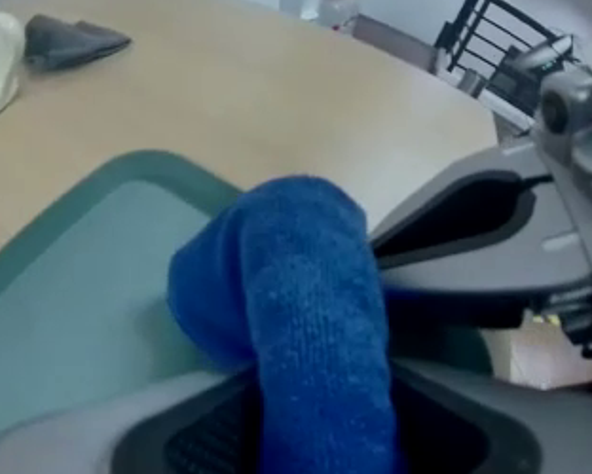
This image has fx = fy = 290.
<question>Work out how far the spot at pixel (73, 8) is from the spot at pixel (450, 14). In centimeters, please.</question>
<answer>395.7 cm</answer>
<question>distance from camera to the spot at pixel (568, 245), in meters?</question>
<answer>0.073 m</answer>
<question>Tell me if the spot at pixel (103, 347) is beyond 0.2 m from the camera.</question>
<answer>no</answer>
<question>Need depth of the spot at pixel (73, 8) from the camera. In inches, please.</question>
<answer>11.1 in</answer>
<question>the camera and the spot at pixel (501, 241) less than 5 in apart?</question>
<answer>yes</answer>
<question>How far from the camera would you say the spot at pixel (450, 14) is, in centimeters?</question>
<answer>258.3 cm</answer>
